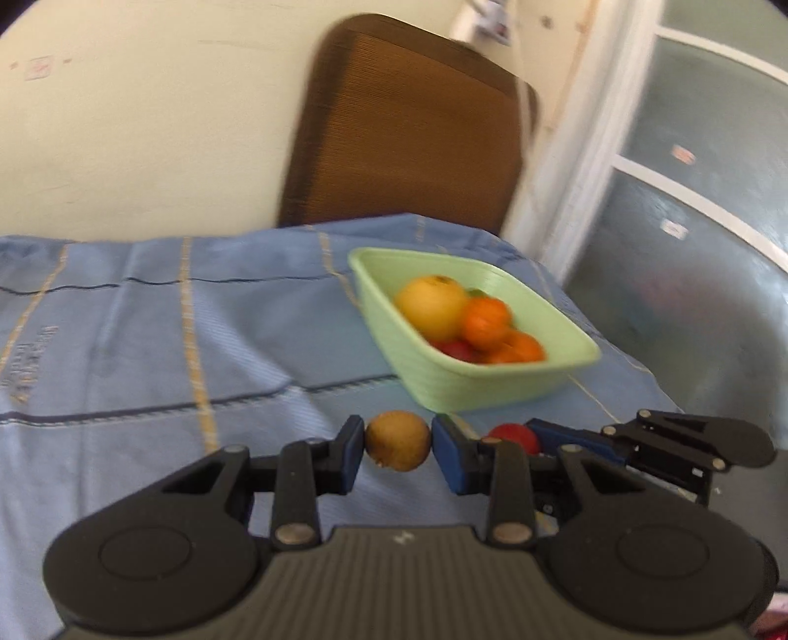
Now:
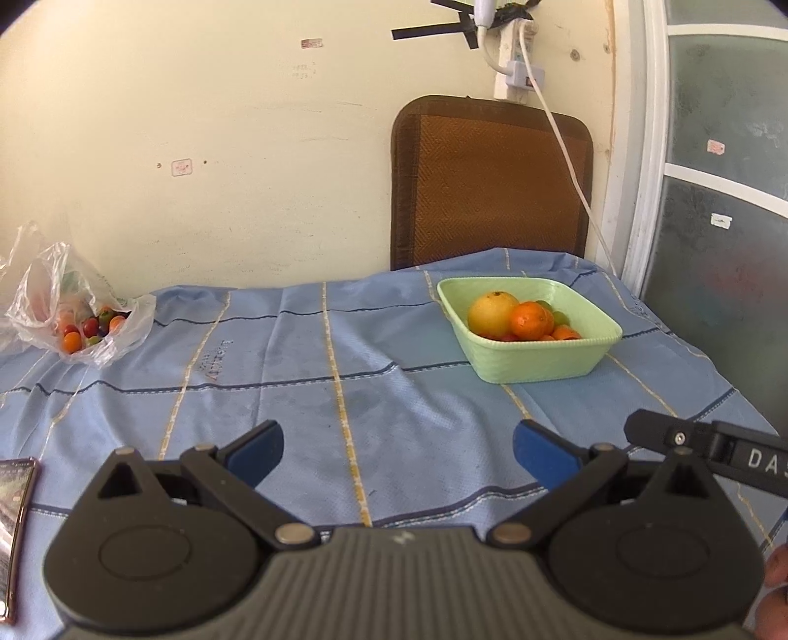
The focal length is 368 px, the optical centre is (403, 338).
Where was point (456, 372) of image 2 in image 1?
[385, 396]
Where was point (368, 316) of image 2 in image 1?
[246, 293]
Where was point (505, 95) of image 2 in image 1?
[465, 37]
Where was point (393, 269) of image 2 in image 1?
[278, 226]
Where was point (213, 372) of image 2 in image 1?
[22, 388]
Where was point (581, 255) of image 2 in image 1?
[498, 234]
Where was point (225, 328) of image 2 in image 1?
[51, 303]
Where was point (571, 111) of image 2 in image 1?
[527, 78]
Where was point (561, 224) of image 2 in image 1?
[486, 198]
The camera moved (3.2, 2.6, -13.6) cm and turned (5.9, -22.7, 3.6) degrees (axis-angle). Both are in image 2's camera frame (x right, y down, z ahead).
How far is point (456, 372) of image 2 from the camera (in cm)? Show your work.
Same point in image 1: (385, 396)
Lens distortion: small
Corrected for the turn = (385, 396) rotated by (-5.9, 22.7, -3.6) degrees = (543, 437)
Disparity in x = 543 − 456 = 87 px
Pixels from centre = 543 − 403 = 140 px
Depth = (focal length × move right − pixels from centre × move ahead) / disparity = (368 × 3.2 − 140 × (-13.6)) / 87 = (1177.6 − (-1904)) / 87 = 3081.6 / 87 = 35.4 cm
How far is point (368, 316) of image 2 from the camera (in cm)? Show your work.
Same point in image 1: (246, 293)
Lens distortion: too large to triangulate
Depth by eye ≈ 45.9 cm
